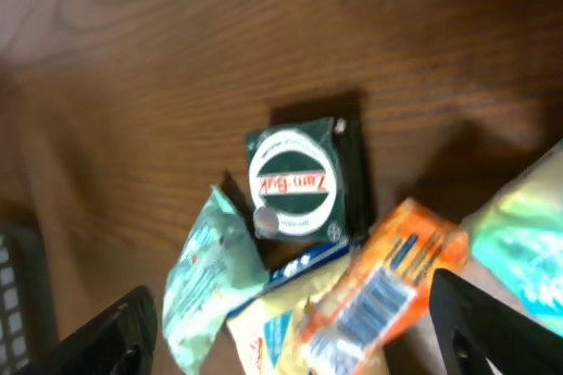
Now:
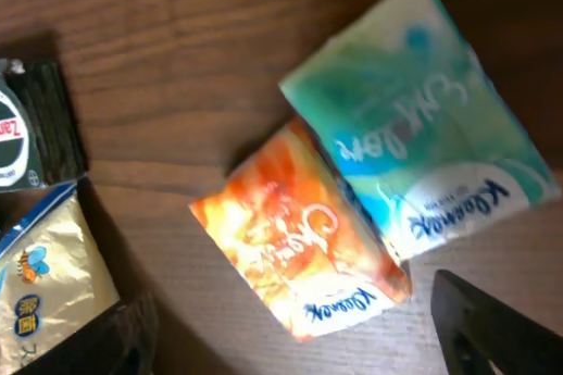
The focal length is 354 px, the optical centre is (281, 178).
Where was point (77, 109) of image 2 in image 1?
[370, 165]
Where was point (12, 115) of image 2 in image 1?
[321, 171]
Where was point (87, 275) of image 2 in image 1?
hidden
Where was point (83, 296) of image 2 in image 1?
hidden
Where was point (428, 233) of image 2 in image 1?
out of view
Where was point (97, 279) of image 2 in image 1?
hidden
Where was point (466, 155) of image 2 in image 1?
out of view
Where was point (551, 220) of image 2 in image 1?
out of view
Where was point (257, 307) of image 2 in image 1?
out of view
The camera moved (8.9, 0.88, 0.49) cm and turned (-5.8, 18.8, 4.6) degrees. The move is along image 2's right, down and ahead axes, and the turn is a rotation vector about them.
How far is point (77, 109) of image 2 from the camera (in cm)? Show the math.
Same point in image 1: (370, 165)
Lens distortion: small
With the camera's turn undone = (370, 165) rotated by (5.8, -18.8, -4.6) degrees = (250, 127)
Parallax in x = 250 - 77 = 173 px
Pixels from centre = 250 - 281 = -31 px
Depth = (focal length * move right - pixels from centre * move ahead) / parallax = (354 * 8.9 - (-31) * 0.49) / 173 = (3150.6 - (-15.19)) / 173 = 3165.79 / 173 = 18.3 cm
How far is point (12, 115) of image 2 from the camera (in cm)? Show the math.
Same point in image 1: (321, 171)
Lens distortion: small
With the camera's turn undone = (321, 171) rotated by (5.8, -18.8, -4.6) degrees = (201, 136)
Parallax in x = 201 - 12 = 189 px
Pixels from centre = 201 - 281 = -80 px
Depth = (focal length * move right - pixels from centre * move ahead) / parallax = (354 * 8.9 - (-80) * 0.49) / 189 = (3150.6 - (-39.2)) / 189 = 3189.8 / 189 = 16.9 cm
